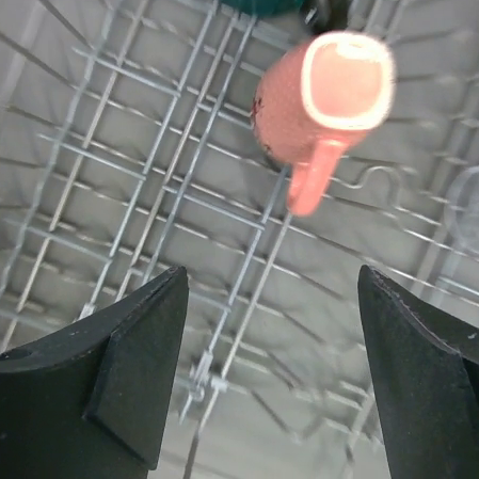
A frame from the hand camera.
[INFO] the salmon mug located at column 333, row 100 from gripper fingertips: 3 inches.
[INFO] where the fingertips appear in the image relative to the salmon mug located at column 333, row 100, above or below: Below.
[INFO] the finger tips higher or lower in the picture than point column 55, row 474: Higher.
